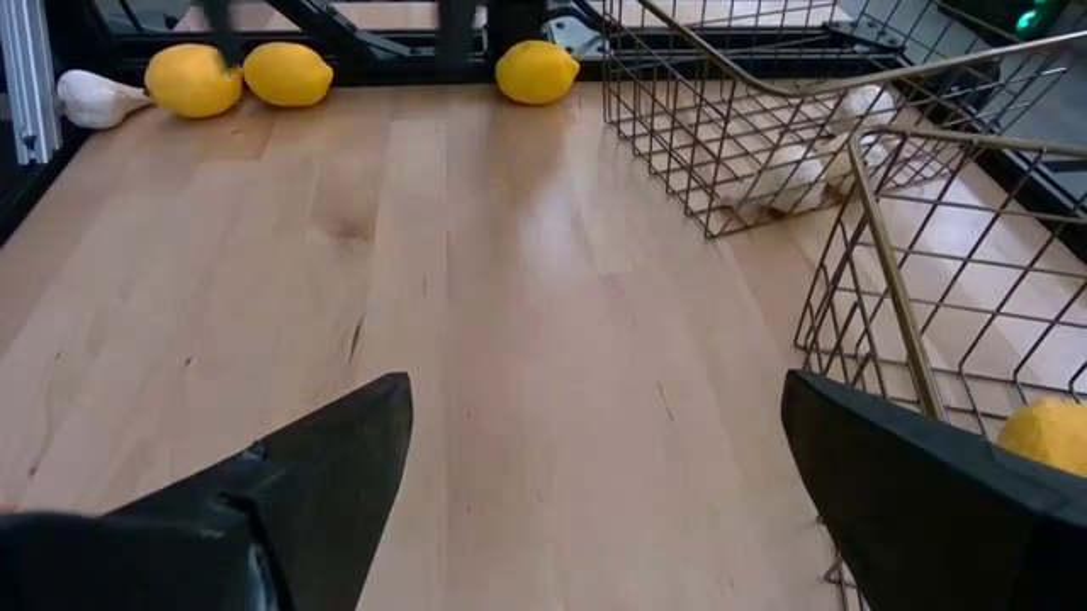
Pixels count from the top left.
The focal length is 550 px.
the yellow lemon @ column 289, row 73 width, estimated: 7 cm.
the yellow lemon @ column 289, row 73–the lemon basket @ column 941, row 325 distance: 51 cm.
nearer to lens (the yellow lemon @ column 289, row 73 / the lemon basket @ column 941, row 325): The lemon basket.
